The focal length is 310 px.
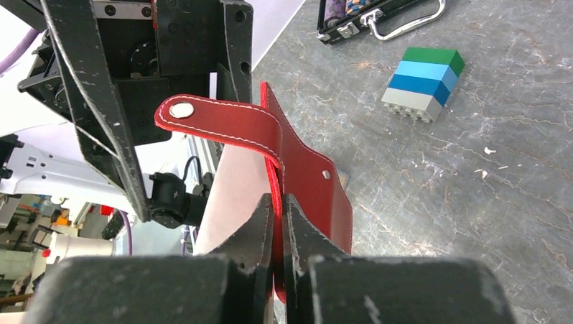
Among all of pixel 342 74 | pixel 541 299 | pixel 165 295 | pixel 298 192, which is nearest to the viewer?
pixel 165 295

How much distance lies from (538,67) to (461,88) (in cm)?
7.0

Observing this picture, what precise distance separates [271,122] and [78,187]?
1.517 feet

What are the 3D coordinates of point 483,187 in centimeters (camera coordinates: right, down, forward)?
(20.0, 2.6, 31.5)

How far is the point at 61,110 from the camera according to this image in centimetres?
28.9

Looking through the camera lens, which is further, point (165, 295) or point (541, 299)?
point (541, 299)

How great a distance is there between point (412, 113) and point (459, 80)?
0.066 m

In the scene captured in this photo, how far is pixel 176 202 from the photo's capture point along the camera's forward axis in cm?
55.2

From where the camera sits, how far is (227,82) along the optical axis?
20.8 centimetres

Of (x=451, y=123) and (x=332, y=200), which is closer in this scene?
(x=332, y=200)

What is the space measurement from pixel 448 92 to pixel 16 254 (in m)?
5.684

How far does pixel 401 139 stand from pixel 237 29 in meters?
0.271

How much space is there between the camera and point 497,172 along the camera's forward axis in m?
0.311

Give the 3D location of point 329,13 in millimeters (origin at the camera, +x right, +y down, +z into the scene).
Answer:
(70, -244, 509)

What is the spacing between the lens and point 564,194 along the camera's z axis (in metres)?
0.270

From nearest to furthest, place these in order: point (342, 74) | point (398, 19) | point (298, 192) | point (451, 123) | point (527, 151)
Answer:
point (298, 192) < point (527, 151) < point (451, 123) < point (398, 19) < point (342, 74)

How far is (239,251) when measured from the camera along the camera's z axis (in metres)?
0.080

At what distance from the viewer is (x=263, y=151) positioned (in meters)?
0.123

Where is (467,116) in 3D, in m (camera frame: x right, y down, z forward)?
(0.203, -0.051, 0.348)

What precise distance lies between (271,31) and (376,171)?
0.464 metres

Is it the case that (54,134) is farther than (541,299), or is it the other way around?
(54,134)

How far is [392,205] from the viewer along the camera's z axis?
37.7 centimetres

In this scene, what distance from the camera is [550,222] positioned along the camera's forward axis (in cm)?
27.1
